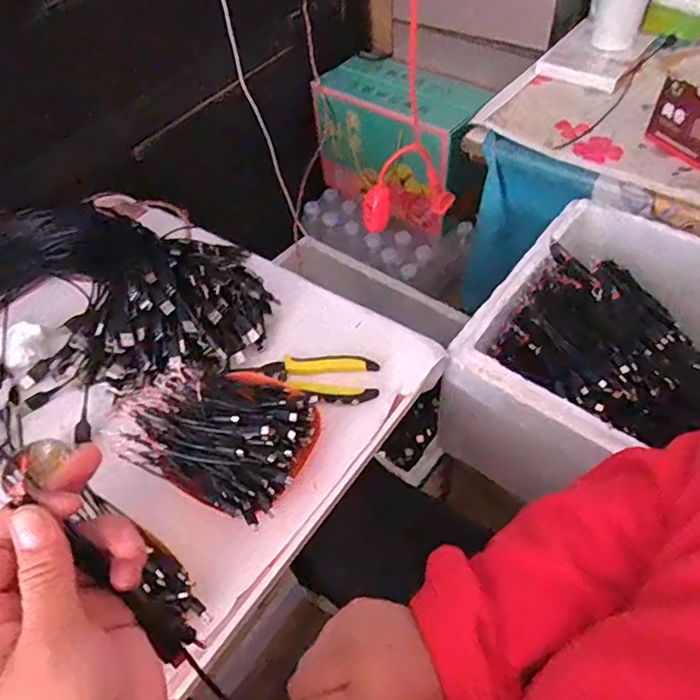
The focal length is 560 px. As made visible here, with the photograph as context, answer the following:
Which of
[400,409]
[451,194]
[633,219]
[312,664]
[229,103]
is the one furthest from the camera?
[451,194]

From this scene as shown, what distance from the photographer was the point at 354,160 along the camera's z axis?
113.7cm

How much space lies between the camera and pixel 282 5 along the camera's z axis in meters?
0.988

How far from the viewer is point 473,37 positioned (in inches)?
37.42

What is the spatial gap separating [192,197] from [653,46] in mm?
768

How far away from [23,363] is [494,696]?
56.7cm

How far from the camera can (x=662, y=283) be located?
2.503ft

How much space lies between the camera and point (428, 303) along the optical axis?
3.353 ft

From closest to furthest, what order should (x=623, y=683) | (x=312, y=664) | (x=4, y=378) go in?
1. (x=623, y=683)
2. (x=312, y=664)
3. (x=4, y=378)

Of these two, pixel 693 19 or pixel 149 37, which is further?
pixel 693 19

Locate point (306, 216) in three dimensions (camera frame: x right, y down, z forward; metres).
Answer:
(-0.094, -0.291, 1.225)

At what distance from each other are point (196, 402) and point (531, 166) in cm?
55.9

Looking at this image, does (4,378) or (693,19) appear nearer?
(4,378)

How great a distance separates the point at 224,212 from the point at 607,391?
65.7 centimetres

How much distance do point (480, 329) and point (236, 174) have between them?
20.71 inches

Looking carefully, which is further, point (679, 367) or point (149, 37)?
point (149, 37)

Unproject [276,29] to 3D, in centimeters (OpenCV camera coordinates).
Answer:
(-13.4, -58.2, 101.9)

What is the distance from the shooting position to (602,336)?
0.626 metres

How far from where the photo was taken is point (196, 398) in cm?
53.1

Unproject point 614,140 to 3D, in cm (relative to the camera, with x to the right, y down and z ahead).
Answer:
(35.8, -28.4, 76.5)

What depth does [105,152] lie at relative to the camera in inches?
32.08

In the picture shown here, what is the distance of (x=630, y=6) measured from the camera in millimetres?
862

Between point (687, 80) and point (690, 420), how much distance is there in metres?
0.407
